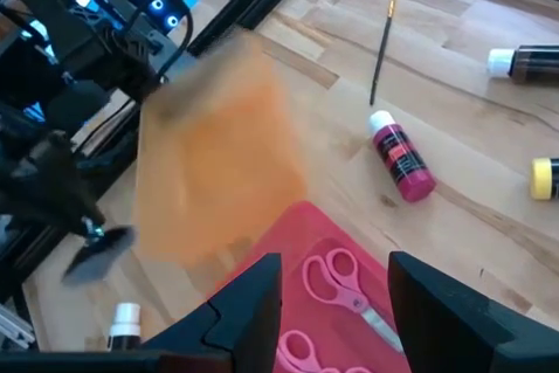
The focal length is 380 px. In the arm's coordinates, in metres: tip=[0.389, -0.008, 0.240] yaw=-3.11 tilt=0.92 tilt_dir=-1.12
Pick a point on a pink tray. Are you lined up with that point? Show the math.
Pink tray: at (304, 234)
Where the gripper would land if it went straight down: (464, 350)
Gap right in the image ~ -0.128 m
Gap up in the image ~ 0.112 m
Image right, in the arm's axes = (cos(yaw), sin(yaw)) = (cos(-3.11), sin(-3.11)) = (-1.000, -0.032)
Image up, in the arm's axes = (-sin(yaw), cos(yaw)) = (0.032, -1.000)
Move = gap right * image right + gap up * image up = -0.128 * (-1.000, -0.032) + 0.112 * (0.032, -1.000) = (0.132, -0.108) m
Target = tip + move = (0.389, -0.008) + (0.132, -0.108) = (0.521, -0.116) m
Distance to move = sqrt(0.132**2 + (-0.108)**2) = 0.171 m
Lined up (within 0.02 m)? 0.171 >= 0.02, so no
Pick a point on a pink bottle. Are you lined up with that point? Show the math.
Pink bottle: at (404, 161)
Where the gripper would land if it went straight down: (464, 350)
Gap right in the image ~ -0.021 m
Gap up in the image ~ 0.165 m
Image right, in the arm's axes = (cos(yaw), sin(yaw)) = (cos(-3.11), sin(-3.11)) = (-1.000, -0.032)
Image up, in the arm's axes = (-sin(yaw), cos(yaw)) = (0.032, -1.000)
Move = gap right * image right + gap up * image up = -0.021 * (-1.000, -0.032) + 0.165 * (0.032, -1.000) = (0.026, -0.164) m
Target = tip + move = (0.389, -0.008) + (0.026, -0.164) = (0.415, -0.172) m
Distance to move = sqrt(0.026**2 + (-0.164)**2) = 0.166 m
Lined up (within 0.02 m)? 0.166 >= 0.02, so no
